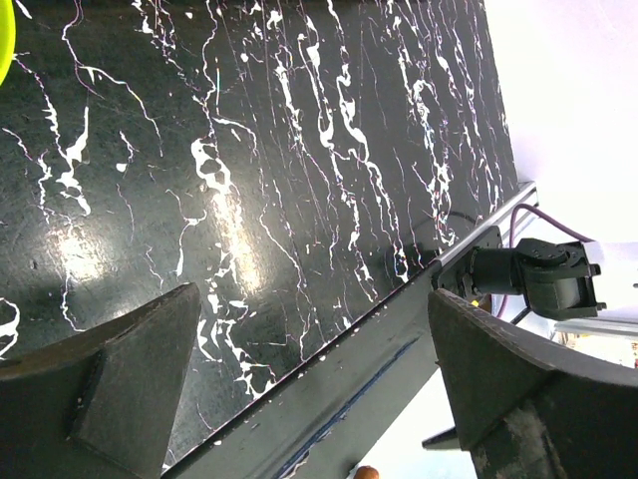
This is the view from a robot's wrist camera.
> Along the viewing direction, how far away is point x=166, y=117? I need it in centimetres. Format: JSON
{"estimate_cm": 26.5}
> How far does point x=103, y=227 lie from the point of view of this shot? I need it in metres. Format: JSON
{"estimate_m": 0.236}
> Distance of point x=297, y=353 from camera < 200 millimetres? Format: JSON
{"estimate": false}
